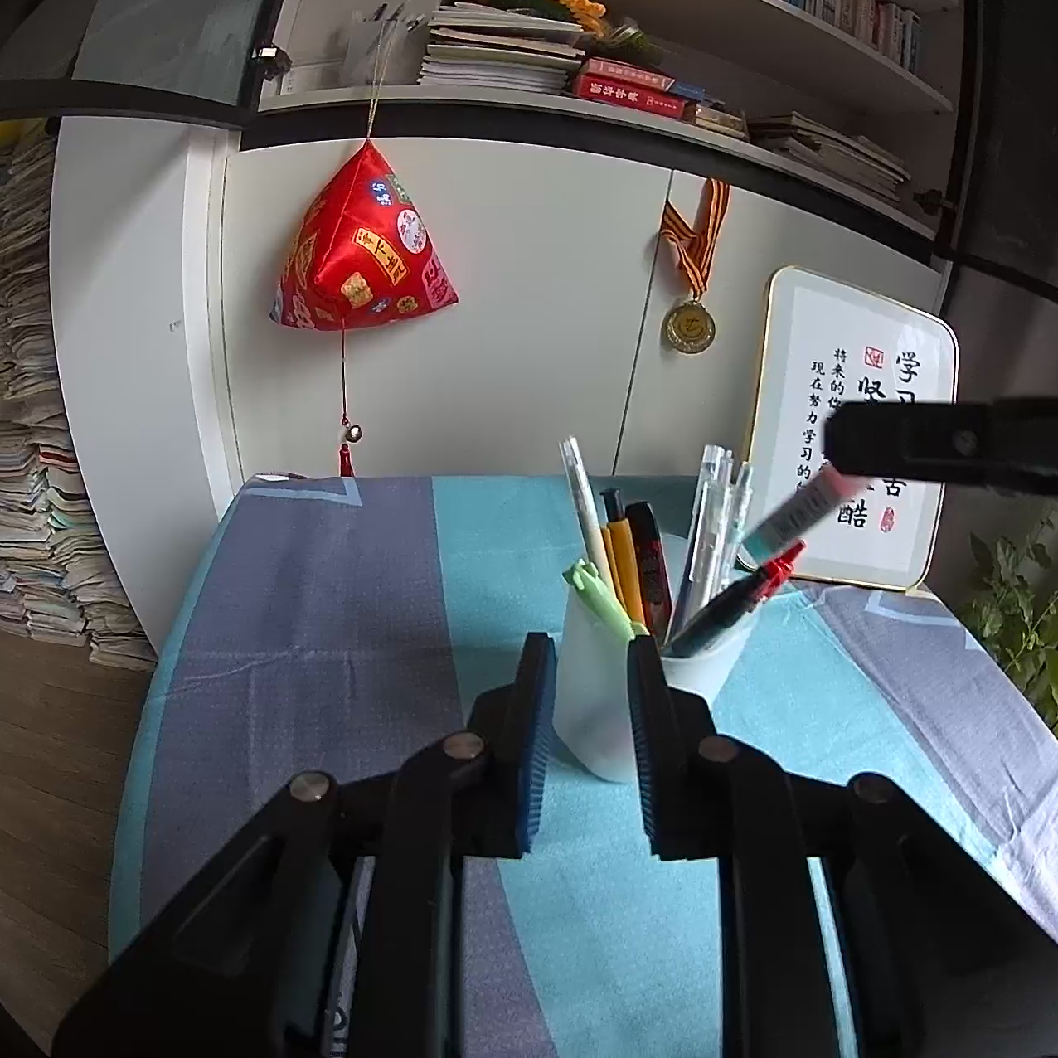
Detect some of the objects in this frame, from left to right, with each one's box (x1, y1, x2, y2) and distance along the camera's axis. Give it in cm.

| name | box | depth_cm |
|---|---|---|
| white pen holder | [553, 536, 757, 782] | 20.0 |
| pen | [563, 560, 636, 642] | 18.5 |
| red book | [573, 72, 686, 119] | 42.1 |
| pen | [607, 518, 648, 624] | 19.8 |
| pen | [625, 502, 672, 646] | 20.7 |
| gold medal | [662, 298, 716, 354] | 60.3 |
| pen | [662, 541, 805, 658] | 15.2 |
| pen | [715, 462, 753, 592] | 20.1 |
| paper stack | [749, 112, 910, 203] | 62.1 |

